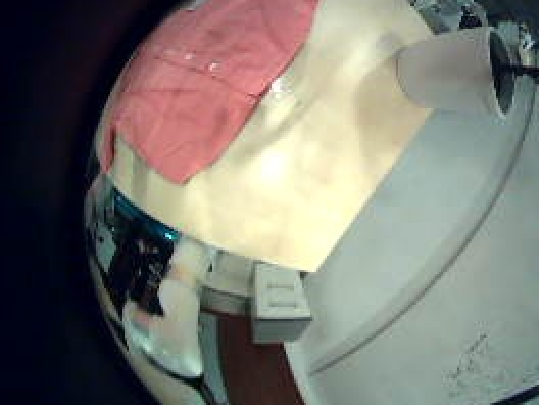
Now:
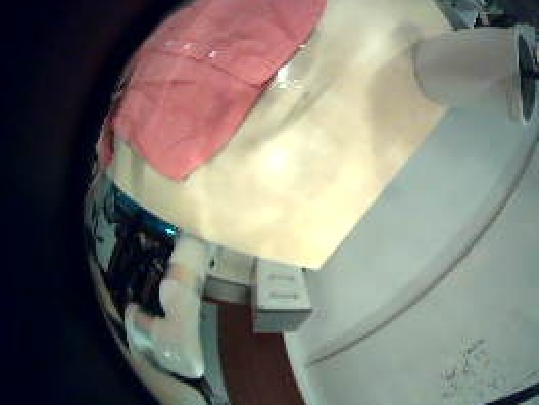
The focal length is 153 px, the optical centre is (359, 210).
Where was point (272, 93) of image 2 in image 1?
[268, 102]
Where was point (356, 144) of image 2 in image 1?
[346, 147]
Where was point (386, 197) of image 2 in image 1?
[381, 201]
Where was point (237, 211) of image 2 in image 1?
[236, 215]
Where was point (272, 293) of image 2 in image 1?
[271, 303]
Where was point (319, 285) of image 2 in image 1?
[318, 293]
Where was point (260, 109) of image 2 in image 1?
[257, 117]
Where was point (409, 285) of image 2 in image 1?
[408, 285]
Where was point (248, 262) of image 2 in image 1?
[246, 273]
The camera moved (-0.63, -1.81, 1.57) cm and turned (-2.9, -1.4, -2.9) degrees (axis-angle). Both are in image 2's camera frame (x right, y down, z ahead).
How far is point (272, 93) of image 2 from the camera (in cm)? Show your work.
In image 1: (268, 102)
Lens distortion: too large to triangulate
Depth by eye ≈ 17.6 cm
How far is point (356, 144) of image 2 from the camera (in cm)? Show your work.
In image 1: (346, 147)
Lens distortion: small
Corrected for the turn = (346, 147) rotated by (2.9, 1.4, 2.9) degrees = (353, 137)
Disparity in y = 137 - 144 = -7 px, too small to triangulate
Depth by eye ≈ 28.2 cm
